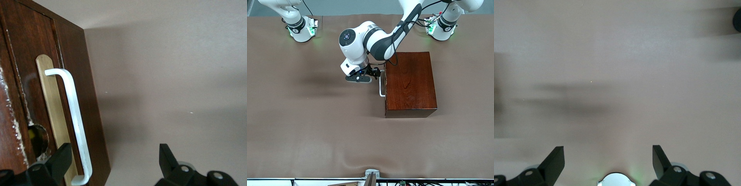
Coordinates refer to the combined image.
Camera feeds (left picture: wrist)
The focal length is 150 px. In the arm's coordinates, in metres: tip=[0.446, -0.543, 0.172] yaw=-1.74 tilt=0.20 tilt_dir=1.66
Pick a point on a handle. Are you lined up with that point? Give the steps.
Handle: pixel (75, 124)
Where the gripper would land: (135, 111)
Error right in the picture ≈ -0.062 m
Error up in the picture ≈ 0.019 m, ignoring height (the point only appears below the landing spot because of the viewpoint)
Picture right, in the arm's axes = (cos(yaw), sin(yaw)) = (cos(-1.74), sin(-1.74)) = (-0.168, -0.986)
Picture up, in the arm's axes = (-sin(yaw), cos(yaw)) = (0.986, -0.168)
Move = error right · picture right + error up · picture up = -0.062 · (-0.168, -0.986) + 0.019 · (0.986, -0.168) = (0.029, 0.058) m
Goal = tip + move = (0.446, -0.543) + (0.029, 0.058) = (0.475, -0.485) m
Distance to move = √(0.029² + 0.058²) = 0.065 m
Lined up (within 0.02 m)? 0.065 ≥ 0.02, so no
